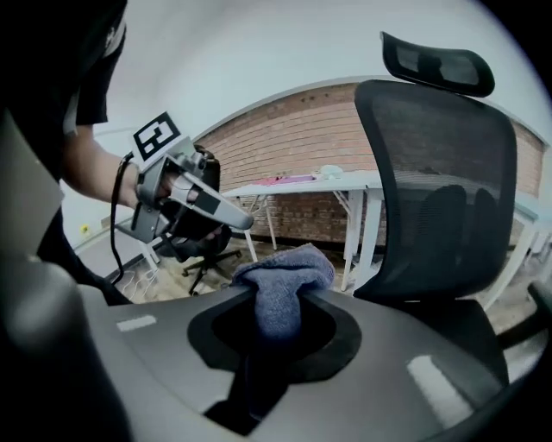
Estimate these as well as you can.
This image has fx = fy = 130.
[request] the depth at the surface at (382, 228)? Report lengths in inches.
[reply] 36.7 in
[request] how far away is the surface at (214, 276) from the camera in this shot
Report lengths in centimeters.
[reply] 111.7 cm
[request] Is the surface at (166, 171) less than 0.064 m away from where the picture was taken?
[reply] No
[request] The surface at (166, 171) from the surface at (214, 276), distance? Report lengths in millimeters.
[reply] 1249 mm
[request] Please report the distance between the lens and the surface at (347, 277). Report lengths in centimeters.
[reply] 74.3 cm
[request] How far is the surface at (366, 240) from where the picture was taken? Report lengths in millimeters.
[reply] 528 mm
